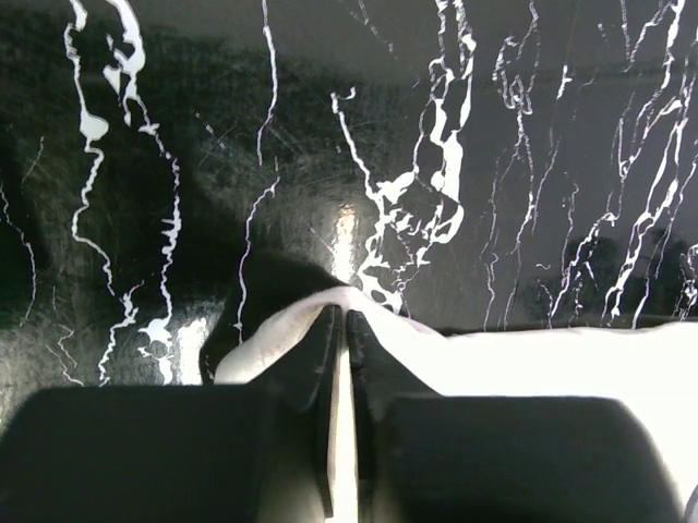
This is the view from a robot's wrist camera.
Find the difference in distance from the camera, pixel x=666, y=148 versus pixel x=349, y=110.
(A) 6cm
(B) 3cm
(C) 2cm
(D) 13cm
(D)
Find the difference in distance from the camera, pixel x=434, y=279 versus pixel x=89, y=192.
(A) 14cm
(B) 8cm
(B)
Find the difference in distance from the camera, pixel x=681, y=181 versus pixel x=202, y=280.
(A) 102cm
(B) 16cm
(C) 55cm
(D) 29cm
(B)
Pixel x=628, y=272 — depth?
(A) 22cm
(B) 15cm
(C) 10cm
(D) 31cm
(D)
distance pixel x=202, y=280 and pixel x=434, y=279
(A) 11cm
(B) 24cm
(A)
